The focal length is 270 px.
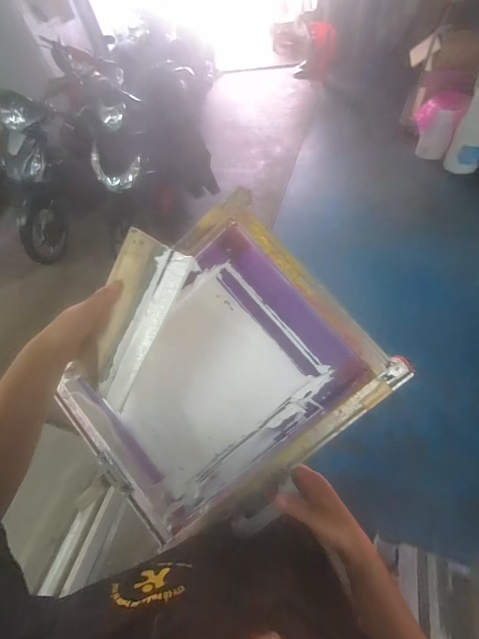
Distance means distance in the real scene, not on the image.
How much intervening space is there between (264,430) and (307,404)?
81mm

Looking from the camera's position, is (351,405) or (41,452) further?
(41,452)

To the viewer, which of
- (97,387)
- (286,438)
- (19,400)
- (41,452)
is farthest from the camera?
(41,452)

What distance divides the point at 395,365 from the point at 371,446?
5.581 ft

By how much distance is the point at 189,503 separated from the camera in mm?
462

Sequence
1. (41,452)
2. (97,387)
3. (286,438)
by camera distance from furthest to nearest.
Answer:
(41,452), (286,438), (97,387)

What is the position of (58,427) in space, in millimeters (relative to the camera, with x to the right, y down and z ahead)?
(-510, 304, 771)

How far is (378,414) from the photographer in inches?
70.08

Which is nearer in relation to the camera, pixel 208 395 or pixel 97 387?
pixel 97 387

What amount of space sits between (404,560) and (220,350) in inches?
24.06

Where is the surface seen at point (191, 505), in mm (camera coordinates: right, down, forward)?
(-81, 315, 462)

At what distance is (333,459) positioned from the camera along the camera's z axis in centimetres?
157.2

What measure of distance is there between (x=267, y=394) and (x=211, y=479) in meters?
0.17

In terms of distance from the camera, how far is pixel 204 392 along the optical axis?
1.551ft

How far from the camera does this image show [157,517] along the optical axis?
45.3 centimetres

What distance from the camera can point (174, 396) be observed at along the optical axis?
1.587 ft

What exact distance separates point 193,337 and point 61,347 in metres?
0.19

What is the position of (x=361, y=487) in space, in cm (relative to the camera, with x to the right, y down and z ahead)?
(70.9, 97.0, 157.9)

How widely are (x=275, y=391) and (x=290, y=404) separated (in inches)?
1.21

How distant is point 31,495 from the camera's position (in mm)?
714

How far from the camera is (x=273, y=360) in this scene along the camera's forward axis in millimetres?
449

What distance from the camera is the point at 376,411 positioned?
1785 millimetres
